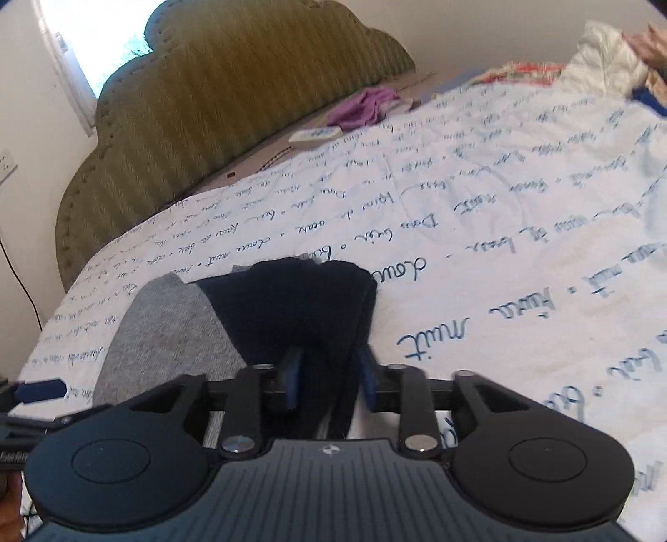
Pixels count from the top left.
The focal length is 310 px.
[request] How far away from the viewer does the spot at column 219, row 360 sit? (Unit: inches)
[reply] Approximately 7.5 in.
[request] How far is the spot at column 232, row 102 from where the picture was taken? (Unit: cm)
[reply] Estimated at 99.3 cm.
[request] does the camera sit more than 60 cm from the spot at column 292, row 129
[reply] yes
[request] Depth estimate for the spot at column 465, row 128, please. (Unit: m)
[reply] The spot at column 465, row 128 sits about 0.399 m away.
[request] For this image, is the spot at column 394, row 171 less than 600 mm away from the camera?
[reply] yes
